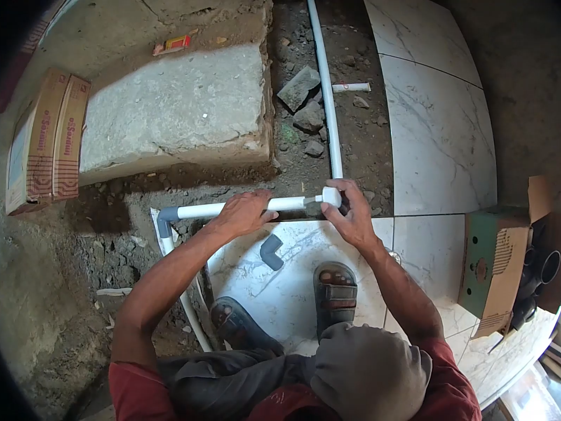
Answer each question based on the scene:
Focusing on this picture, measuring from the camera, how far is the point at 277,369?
0.350 m

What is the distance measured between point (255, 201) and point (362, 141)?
0.337 metres

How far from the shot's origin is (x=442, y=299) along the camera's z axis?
548 millimetres

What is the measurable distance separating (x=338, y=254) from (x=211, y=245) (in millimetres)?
333

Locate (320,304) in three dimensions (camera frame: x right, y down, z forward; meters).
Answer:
(0.097, 0.236, 0.497)

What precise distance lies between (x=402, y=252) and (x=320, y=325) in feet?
0.997

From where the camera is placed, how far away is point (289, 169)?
590mm

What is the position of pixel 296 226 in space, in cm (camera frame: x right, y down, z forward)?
(3.9, 3.9, 53.0)

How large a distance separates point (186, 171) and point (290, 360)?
550 millimetres

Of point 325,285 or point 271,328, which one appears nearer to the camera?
point 325,285

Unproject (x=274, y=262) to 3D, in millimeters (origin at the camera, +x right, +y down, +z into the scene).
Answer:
(-15, 126, 515)

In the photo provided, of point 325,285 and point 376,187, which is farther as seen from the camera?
point 376,187

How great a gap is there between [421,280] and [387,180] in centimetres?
33.1

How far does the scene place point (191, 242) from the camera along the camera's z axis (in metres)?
0.327

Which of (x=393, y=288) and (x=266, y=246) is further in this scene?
(x=266, y=246)

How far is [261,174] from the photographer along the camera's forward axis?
0.546m

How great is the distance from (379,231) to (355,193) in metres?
0.246

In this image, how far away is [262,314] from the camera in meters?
0.556

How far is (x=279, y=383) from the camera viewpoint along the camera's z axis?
1.022 ft

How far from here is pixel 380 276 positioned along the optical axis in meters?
0.350

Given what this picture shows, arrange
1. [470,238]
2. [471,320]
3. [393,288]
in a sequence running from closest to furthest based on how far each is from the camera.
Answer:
[393,288], [470,238], [471,320]

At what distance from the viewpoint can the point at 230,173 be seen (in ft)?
1.804

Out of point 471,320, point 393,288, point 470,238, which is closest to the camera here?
point 393,288
